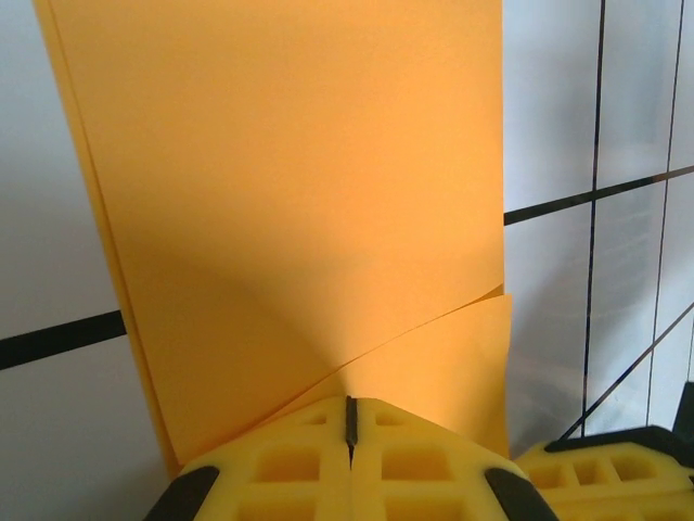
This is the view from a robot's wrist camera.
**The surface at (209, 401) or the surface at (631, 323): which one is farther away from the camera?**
The surface at (631, 323)

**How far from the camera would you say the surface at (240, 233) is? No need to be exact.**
Approx. 7 centimetres

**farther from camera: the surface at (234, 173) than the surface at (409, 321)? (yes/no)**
No

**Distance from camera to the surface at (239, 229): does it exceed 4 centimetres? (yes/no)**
Yes

